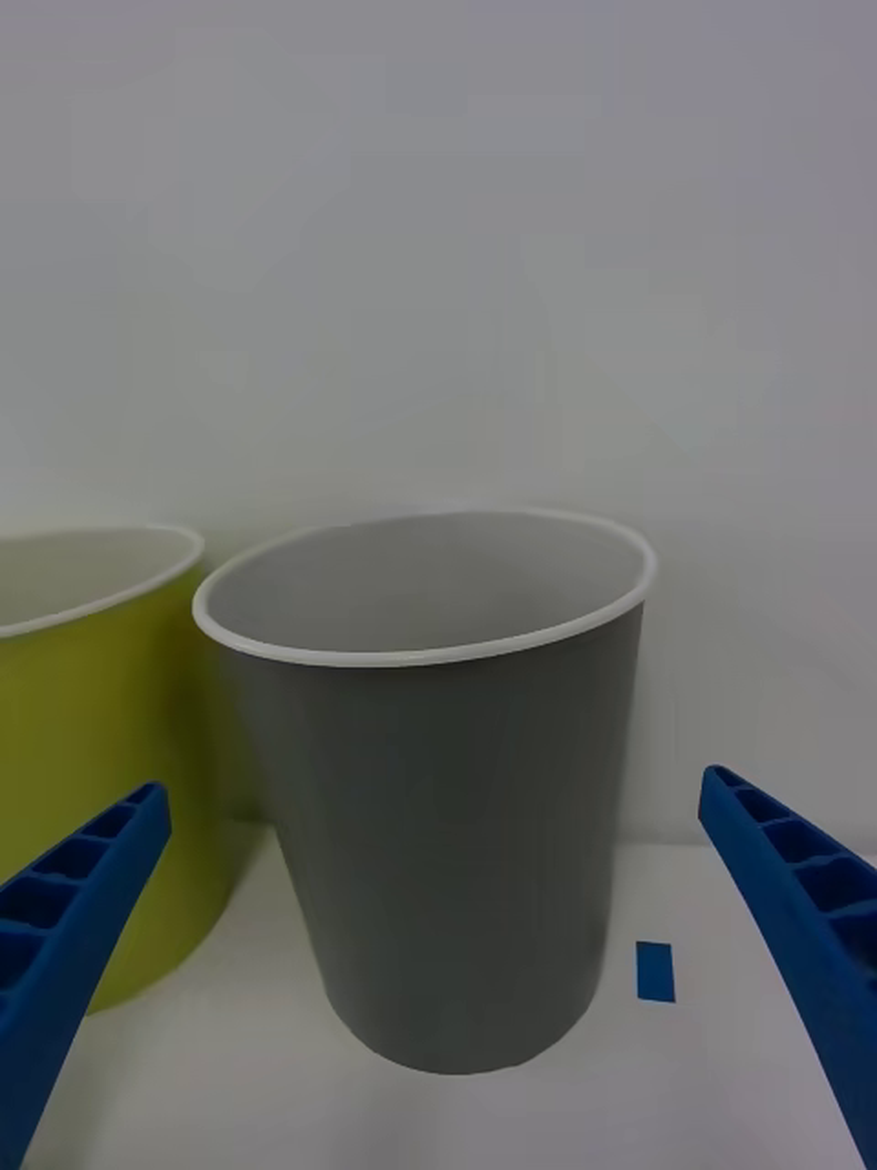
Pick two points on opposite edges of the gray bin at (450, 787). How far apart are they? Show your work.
Real span: about 27.5 cm
Edge pixels: (363, 1041), (434, 512)
Apparent span = sqrt((434 - 363)^2 + (1041 - 512)^2) = 534 px
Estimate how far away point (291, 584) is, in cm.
38.1
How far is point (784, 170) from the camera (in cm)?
33.6
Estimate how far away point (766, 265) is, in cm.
35.0
